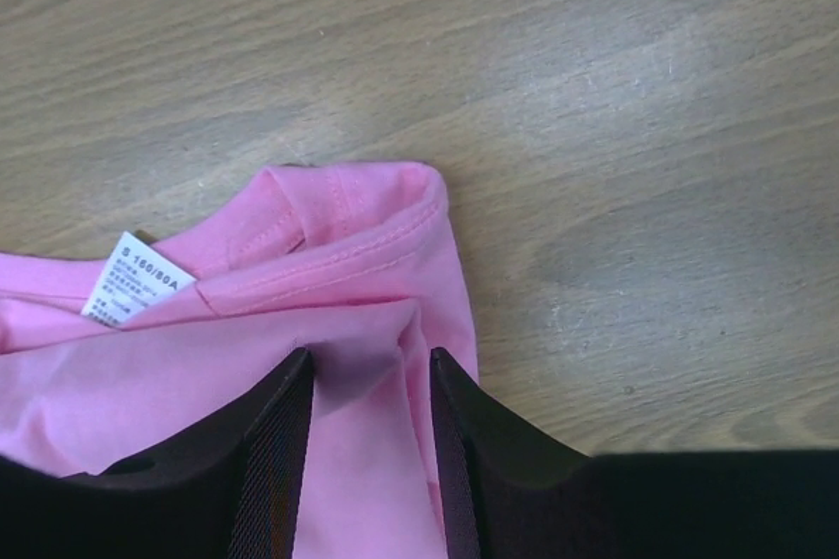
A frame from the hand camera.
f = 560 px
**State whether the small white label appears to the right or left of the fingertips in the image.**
left

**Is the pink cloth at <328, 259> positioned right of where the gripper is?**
no

